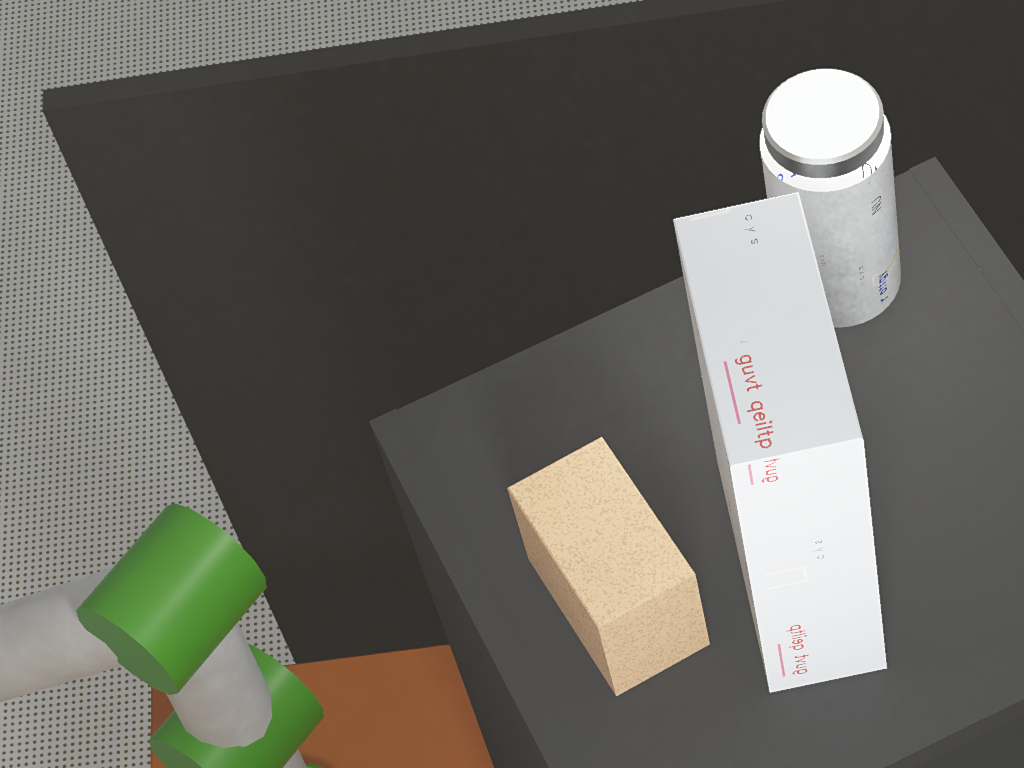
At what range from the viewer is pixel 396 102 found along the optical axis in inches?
87.66

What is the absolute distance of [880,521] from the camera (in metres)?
1.453

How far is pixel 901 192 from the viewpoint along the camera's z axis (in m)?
1.560

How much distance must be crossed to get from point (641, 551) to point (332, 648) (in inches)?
61.75

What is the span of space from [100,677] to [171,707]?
924mm

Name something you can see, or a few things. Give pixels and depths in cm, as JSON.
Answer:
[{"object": "box", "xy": [785, 440], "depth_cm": 124.3}]

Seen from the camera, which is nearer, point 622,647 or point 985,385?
point 622,647

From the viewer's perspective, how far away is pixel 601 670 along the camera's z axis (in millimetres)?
1426

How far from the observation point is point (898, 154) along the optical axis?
231.8 centimetres

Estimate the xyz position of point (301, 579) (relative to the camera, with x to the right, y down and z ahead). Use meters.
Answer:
(-0.200, 0.186, 2.807)

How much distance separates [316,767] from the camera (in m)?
2.161

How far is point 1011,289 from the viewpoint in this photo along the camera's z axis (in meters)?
1.515

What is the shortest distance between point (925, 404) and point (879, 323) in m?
0.055

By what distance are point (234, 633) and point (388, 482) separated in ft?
2.617

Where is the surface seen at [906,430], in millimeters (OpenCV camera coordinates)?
(198, 23, 1479)

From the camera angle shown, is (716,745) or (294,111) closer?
(716,745)

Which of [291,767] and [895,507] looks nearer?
[895,507]

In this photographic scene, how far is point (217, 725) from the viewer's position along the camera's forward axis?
1.932 metres
